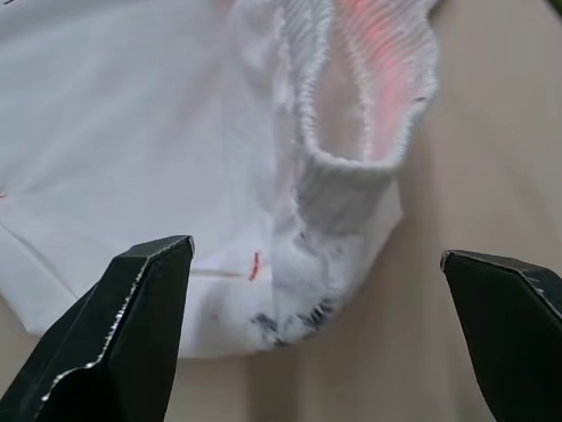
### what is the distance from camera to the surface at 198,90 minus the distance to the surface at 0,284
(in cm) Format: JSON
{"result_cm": 4.3}

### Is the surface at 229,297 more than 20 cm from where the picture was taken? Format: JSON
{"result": false}

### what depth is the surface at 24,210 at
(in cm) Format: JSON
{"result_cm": 18.8}

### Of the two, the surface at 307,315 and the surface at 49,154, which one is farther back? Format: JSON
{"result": "surface at 49,154"}

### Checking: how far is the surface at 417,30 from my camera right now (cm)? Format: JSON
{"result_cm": 10.2}

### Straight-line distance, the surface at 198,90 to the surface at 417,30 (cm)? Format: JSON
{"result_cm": 13.5}

